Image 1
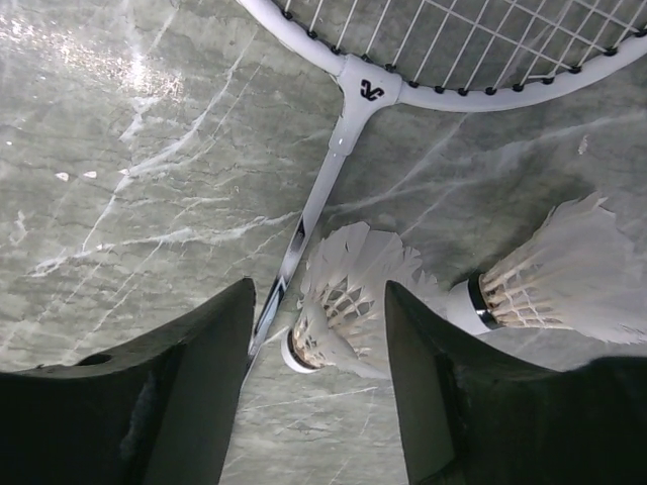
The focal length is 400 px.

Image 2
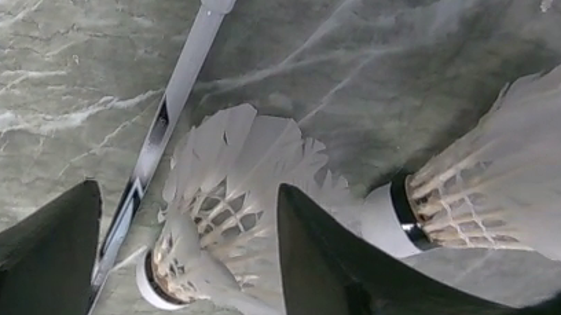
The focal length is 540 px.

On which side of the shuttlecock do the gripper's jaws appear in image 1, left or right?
left
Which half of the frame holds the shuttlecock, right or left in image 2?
right
